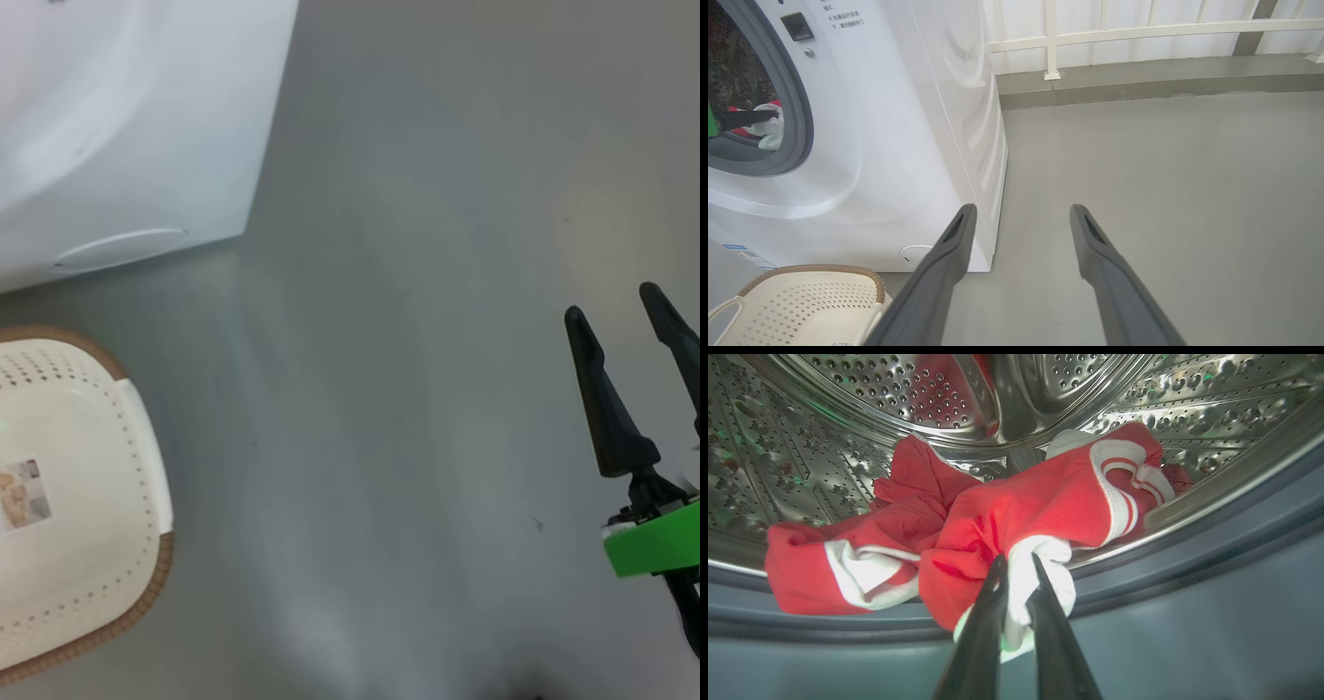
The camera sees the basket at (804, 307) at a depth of forty-five centimetres.
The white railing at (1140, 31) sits eighty-nine centimetres from the camera.
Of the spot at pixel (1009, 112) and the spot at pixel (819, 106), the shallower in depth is the spot at pixel (819, 106).
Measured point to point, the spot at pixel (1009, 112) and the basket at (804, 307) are eighty-four centimetres apart.
